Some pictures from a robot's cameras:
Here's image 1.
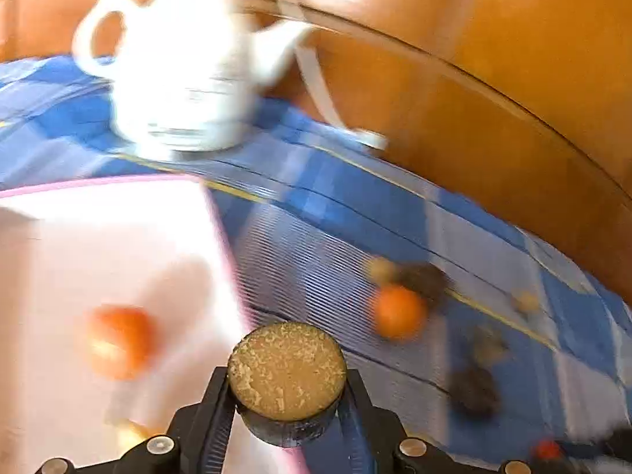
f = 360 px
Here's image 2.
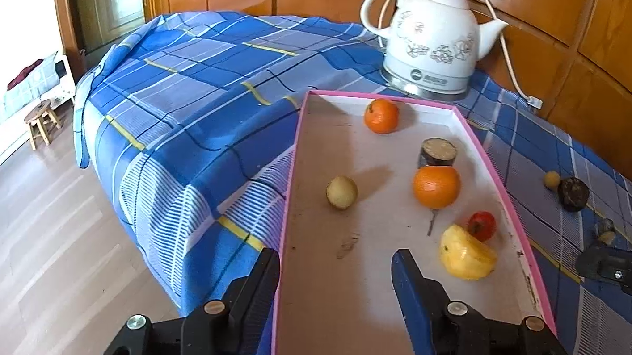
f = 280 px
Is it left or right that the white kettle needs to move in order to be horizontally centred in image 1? right
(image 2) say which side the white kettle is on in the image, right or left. right
